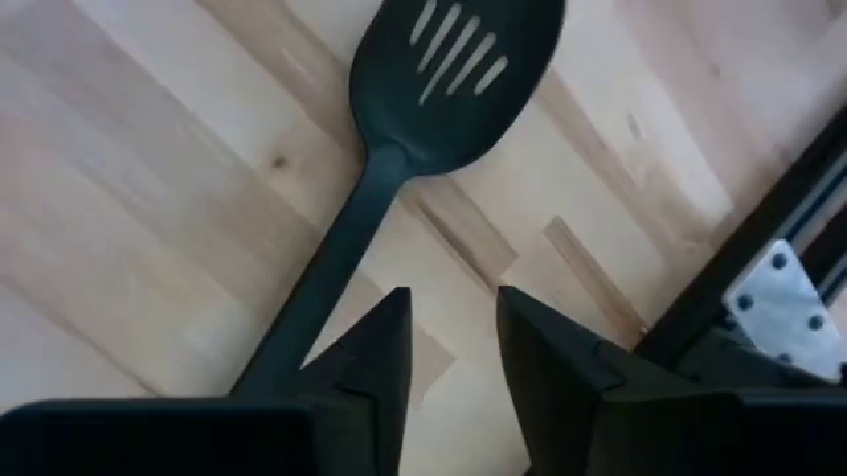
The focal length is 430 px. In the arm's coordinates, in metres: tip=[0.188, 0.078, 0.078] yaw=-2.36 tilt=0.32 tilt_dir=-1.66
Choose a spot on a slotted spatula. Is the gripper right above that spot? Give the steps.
Slotted spatula: at (454, 54)
Where the gripper would land: (396, 245)
Offset right in the image ≈ 0.019 m
Offset up in the image ≈ 0.079 m
Image right, in the arm's axes = (cos(yaw), sin(yaw)) = (cos(-2.36), sin(-2.36)) = (-0.710, -0.704)
Image up, in the arm's axes = (-sin(yaw), cos(yaw)) = (0.704, -0.710)
Move = offset right * image right + offset up * image up = 0.019 * (-0.710, -0.704) + 0.079 * (0.704, -0.710) = (0.042, -0.069) m
Goal = tip + move = (0.188, 0.078) + (0.042, -0.069) = (0.230, 0.009) m
Length of the move = sqrt(0.042^2 + (-0.069)^2) = 0.081 m
Lined up (within 0.02 m)? 0.081 >= 0.02, so no
